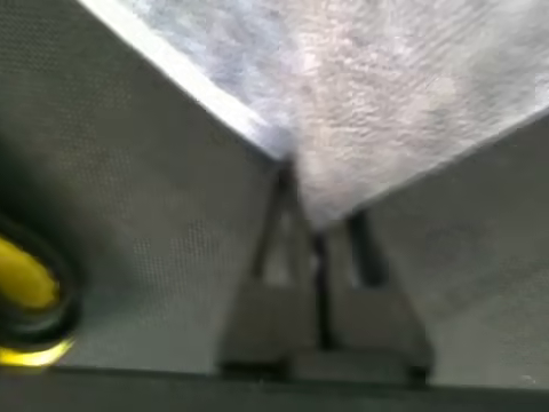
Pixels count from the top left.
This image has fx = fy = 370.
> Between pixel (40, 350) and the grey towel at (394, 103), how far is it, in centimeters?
14.6 cm.
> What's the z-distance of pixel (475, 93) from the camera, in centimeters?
10.7 cm.
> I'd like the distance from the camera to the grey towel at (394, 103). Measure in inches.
4.3 in.
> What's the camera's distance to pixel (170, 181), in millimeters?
122 mm.
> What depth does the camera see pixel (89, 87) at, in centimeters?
10.8 cm.
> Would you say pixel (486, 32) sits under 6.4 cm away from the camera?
No.
